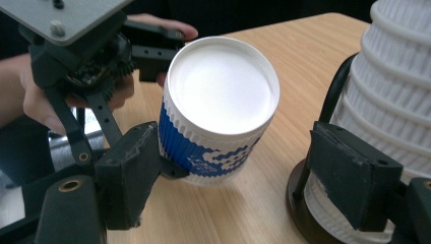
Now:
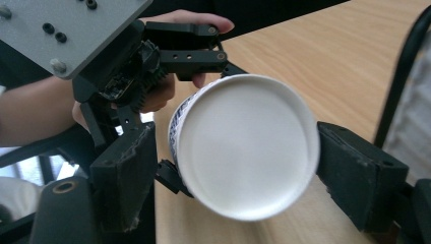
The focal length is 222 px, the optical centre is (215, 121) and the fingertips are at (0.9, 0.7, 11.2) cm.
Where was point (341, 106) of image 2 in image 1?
[282, 120]
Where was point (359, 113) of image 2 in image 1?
[296, 126]
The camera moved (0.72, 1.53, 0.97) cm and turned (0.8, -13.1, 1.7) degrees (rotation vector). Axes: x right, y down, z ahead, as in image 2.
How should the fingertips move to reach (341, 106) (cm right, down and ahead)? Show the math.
In image 1: (282, 120)
Lens distortion: small
Without the rotation = (282, 120) rotated by (-0.8, 13.1, -1.7) degrees = (343, 120)
Parallax in y = 120 - 106 = 14 px
Pixels from centre = 120 - 121 = -1 px
Depth = (focal length * move down - pixels from centre * move ahead) / parallax = (222 * 1.53 - (-1) * 0.97) / 14 = (339.66 - (-0.97)) / 14 = 340.63 / 14 = 24.3 cm
Right of the camera ≈ 13.9 cm
Down from the camera ≈ -1.7 cm
Offset = (right, down, depth) - fingertips = (13.9, -1.7, 24.3) - (0.9, 0.7, 11.2) = (13.0, -2.4, 13.1) cm
Between the fingers? no
